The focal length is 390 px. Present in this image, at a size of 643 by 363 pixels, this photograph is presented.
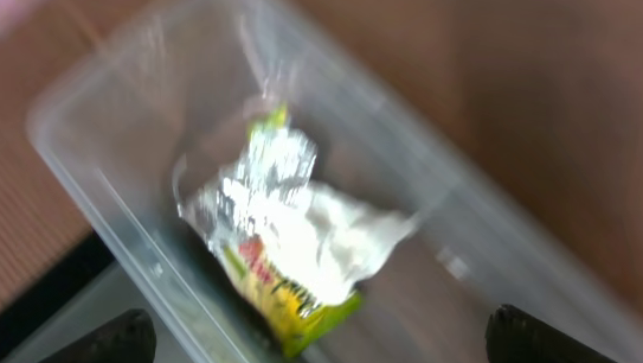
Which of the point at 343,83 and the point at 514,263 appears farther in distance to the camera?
the point at 343,83

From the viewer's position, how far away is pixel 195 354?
240 mm

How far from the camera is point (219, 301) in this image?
0.248m

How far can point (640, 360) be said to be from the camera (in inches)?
8.88

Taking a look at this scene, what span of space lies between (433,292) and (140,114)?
244 mm

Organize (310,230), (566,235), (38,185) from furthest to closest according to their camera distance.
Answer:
(38,185) > (566,235) > (310,230)

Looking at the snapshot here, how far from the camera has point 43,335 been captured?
0.248 m

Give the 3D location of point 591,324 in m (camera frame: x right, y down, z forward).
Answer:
(0.166, 0.088, 0.233)

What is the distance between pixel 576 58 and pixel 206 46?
0.274m

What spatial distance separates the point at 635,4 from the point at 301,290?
31.9cm

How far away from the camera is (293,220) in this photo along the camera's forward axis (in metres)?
0.231

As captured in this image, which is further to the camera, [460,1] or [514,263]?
[460,1]

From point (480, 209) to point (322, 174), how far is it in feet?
0.354

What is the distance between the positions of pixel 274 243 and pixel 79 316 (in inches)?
5.63

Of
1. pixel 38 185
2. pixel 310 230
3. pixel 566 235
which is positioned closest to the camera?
pixel 310 230

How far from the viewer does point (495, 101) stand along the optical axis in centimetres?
27.4

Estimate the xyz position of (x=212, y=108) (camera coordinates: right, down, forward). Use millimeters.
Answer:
(-80, -54, 285)

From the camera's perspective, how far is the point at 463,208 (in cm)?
25.6

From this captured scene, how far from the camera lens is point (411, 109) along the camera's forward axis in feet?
0.906

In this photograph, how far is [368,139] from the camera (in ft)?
0.892

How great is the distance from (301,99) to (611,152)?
21.7 cm

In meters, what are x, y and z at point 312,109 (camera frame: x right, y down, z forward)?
(-0.007, -0.052, 0.281)
